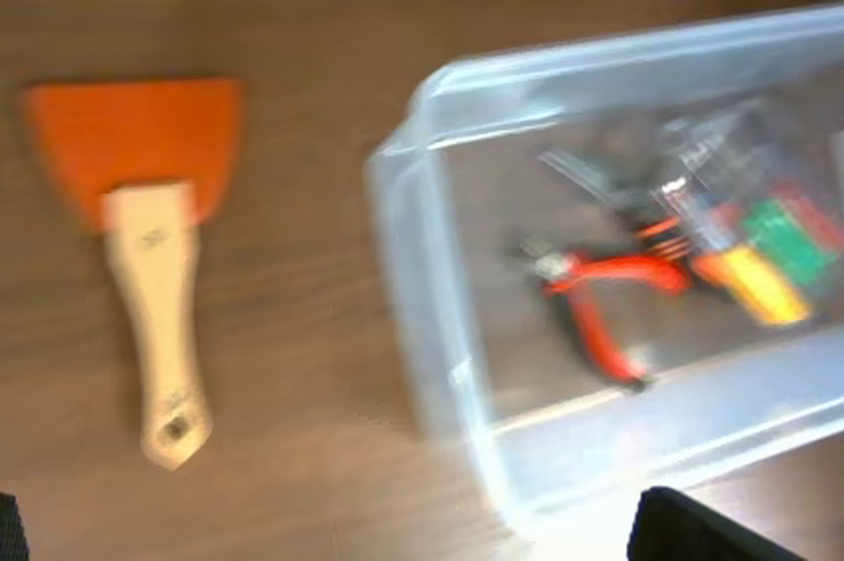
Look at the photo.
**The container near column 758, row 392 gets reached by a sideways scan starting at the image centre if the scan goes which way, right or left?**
right

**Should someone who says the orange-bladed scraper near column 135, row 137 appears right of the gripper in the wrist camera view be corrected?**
yes

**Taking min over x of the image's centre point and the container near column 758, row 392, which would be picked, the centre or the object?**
the centre

